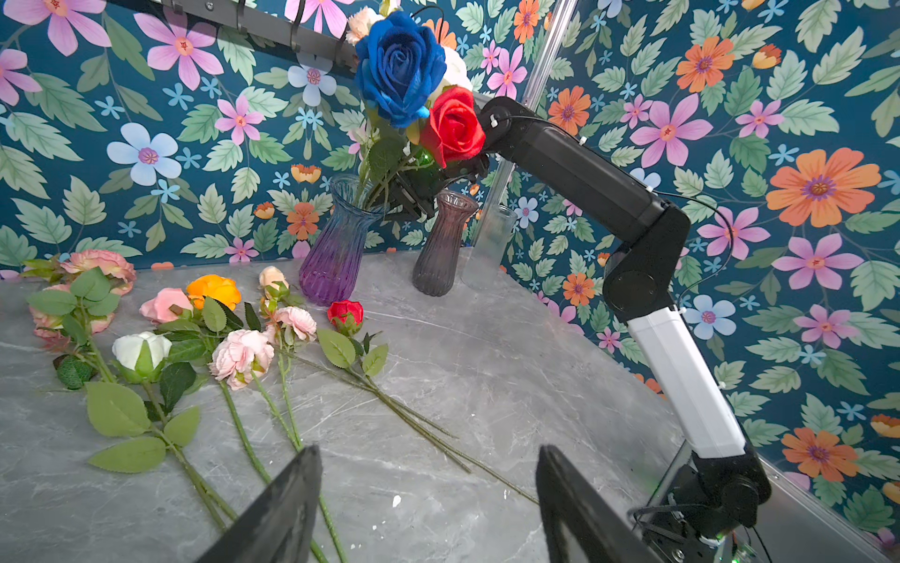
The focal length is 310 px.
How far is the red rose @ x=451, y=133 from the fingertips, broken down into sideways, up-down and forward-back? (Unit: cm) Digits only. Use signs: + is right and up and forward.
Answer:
+3.0, +7.0, +36.6
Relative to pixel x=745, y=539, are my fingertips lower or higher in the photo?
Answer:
higher
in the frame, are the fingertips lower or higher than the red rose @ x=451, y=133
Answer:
lower
